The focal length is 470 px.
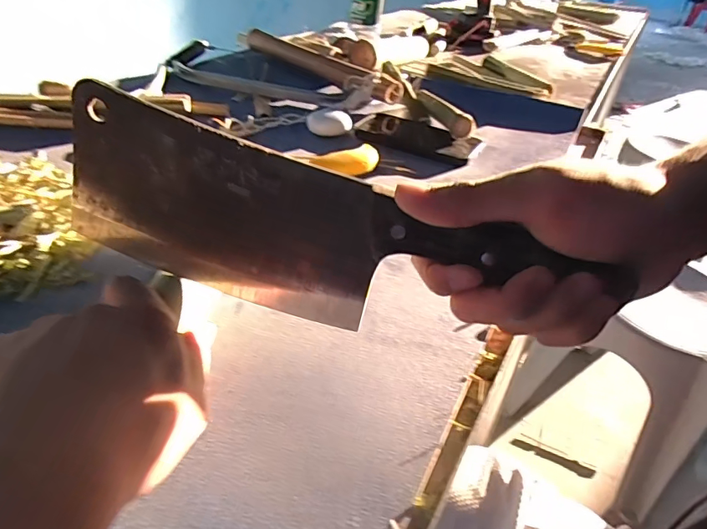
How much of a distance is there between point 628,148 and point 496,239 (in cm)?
199.1

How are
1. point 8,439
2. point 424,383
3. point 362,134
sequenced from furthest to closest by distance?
1. point 362,134
2. point 424,383
3. point 8,439

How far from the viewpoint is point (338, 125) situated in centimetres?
56.9

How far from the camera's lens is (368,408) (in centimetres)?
25.4

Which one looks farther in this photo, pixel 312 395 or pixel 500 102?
pixel 500 102

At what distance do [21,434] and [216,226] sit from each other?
13.0cm

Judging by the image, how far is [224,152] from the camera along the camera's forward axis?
9.24 inches

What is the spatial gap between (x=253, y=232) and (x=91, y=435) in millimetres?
122

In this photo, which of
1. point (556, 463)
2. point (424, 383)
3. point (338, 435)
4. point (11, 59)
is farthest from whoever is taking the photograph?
point (11, 59)

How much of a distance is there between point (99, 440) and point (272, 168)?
5.38 inches

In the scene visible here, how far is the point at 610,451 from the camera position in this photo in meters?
1.25

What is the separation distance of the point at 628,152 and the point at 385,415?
201.7 cm

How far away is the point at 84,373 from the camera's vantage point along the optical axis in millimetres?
178

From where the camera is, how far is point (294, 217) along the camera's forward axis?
24.0 cm

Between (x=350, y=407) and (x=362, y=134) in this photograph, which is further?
(x=362, y=134)

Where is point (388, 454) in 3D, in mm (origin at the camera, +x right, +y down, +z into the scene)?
(17, 94, 232)

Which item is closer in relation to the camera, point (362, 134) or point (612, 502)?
point (362, 134)

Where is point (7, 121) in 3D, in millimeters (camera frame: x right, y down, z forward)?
(-387, -160, 522)

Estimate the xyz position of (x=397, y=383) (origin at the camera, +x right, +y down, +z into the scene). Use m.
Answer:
(0.025, 0.069, 0.270)

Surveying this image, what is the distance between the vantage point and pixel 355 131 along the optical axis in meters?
0.59

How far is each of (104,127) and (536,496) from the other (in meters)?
0.48

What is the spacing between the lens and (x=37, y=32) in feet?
5.88

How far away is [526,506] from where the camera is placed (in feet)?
1.47
